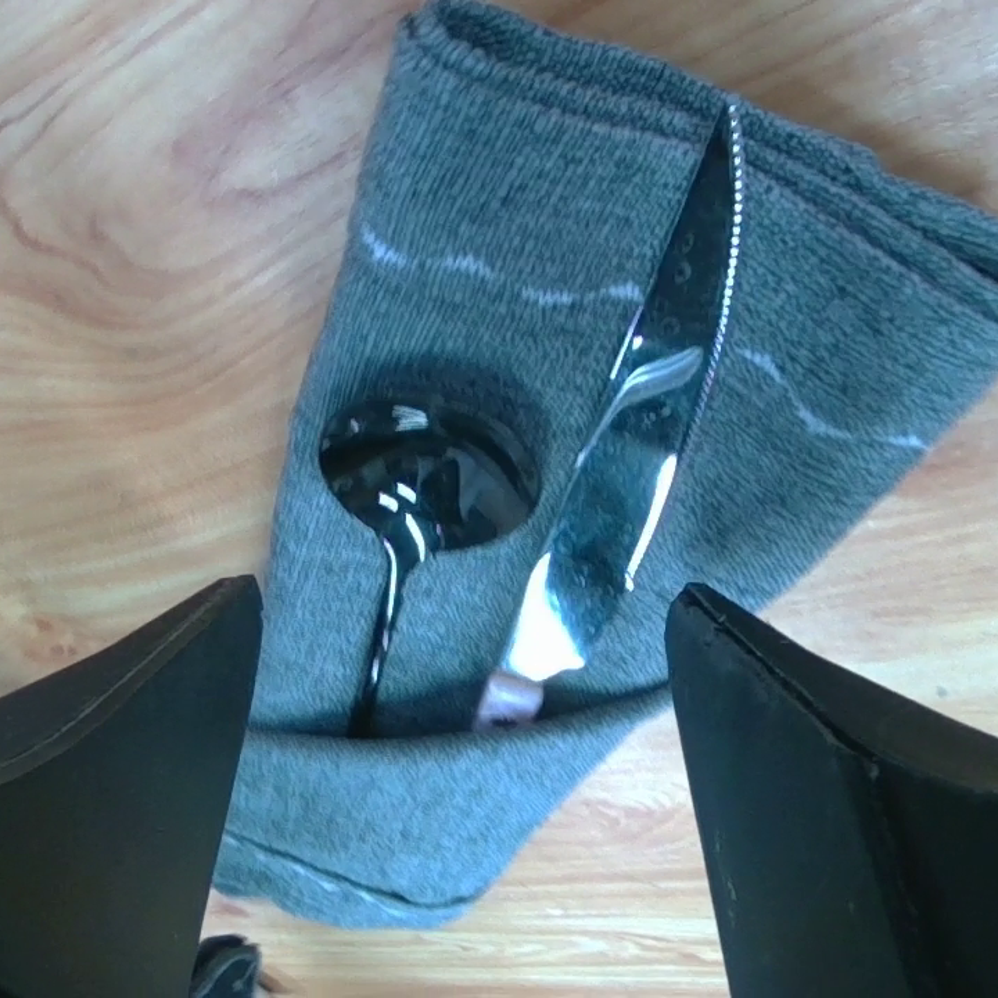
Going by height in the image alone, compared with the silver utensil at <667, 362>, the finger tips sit lower.
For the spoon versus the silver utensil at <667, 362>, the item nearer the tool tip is the spoon.
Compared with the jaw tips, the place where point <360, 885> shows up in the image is lower.
